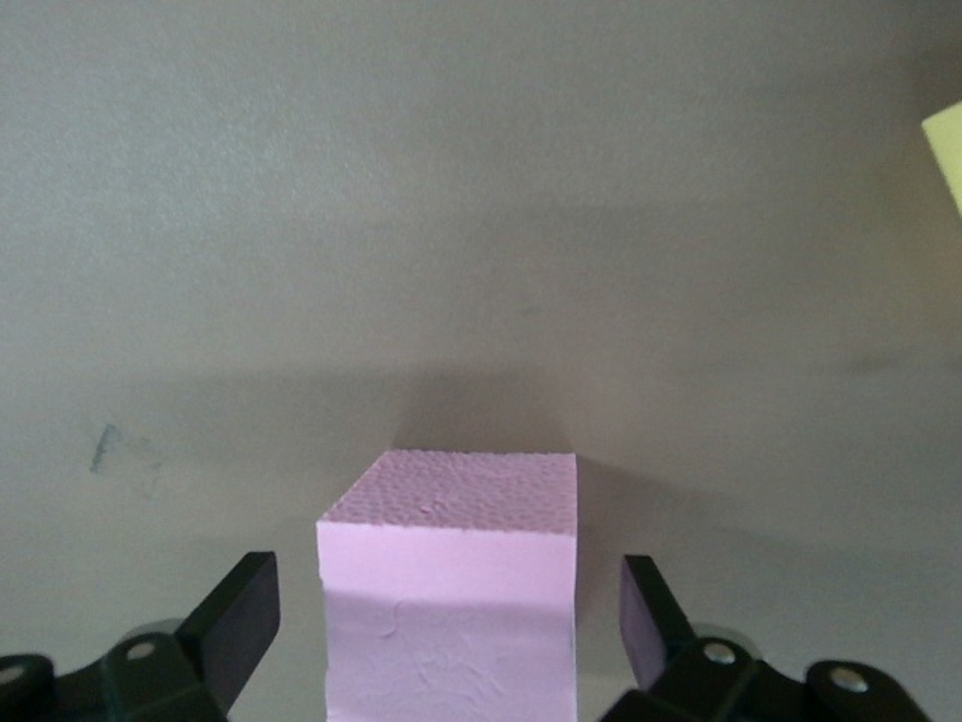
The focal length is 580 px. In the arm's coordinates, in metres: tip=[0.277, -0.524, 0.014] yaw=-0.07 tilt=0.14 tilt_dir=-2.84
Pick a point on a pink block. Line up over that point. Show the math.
Pink block: at (450, 596)
Going straight down, the gripper lands at: (449, 587)
Offset right in the picture ~ 0.009 m
Offset up in the picture ~ 0.020 m
Picture right, in the arm's axes = (cos(yaw), sin(yaw)) = (cos(-0.07), sin(-0.07)) = (0.998, -0.070)
Picture up, in the arm's axes = (-sin(yaw), cos(yaw)) = (0.070, 0.998)
Move = offset right * picture right + offset up * picture up = 0.009 * (0.998, -0.070) + 0.020 * (0.070, 0.998) = (0.010, 0.019) m
Target = tip + move = (0.277, -0.524) + (0.010, 0.019) = (0.287, -0.505) m
Length of the move = sqrt(0.010**2 + 0.019**2) = 0.021 m
Lined up already (within 0.02 m)? 0.021 >= 0.02, so no
